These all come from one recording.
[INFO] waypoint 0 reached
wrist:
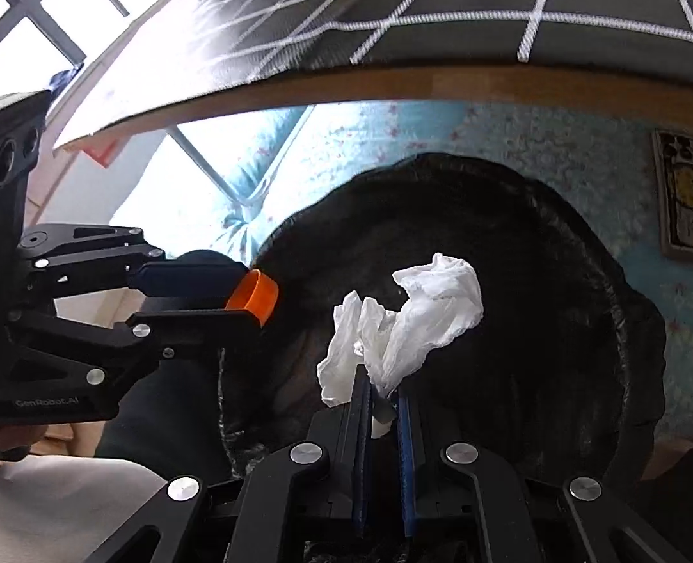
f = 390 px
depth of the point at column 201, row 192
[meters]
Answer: 0.653
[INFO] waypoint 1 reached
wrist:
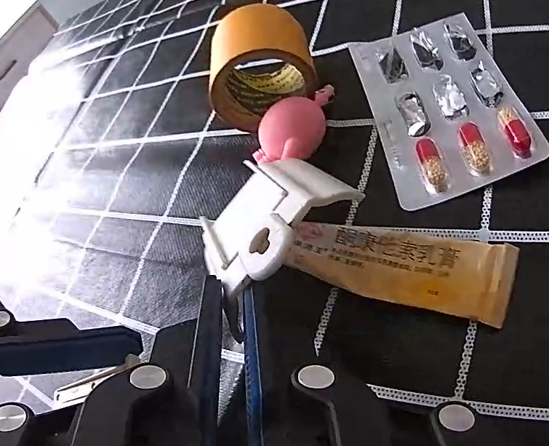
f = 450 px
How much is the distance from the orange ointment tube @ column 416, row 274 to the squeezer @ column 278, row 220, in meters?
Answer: 0.047
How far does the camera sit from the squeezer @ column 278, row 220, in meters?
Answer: 0.122
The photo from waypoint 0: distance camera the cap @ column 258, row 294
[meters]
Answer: 0.167
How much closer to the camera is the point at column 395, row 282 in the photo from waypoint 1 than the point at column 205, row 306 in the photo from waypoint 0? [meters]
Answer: 0.053
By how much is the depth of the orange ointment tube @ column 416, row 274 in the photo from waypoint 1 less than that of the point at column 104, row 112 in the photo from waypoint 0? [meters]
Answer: 0.115
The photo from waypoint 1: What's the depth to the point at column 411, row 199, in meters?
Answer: 0.151
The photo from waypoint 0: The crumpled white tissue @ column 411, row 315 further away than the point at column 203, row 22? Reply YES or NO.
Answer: NO
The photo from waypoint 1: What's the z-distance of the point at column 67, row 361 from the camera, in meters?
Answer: 0.135
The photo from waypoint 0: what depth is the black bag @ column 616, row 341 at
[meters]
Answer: 0.130
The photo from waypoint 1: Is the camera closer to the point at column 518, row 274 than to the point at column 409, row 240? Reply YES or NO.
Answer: YES
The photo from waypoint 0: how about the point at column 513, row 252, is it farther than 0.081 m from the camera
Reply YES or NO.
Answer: YES
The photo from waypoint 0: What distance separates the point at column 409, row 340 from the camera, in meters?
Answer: 0.118
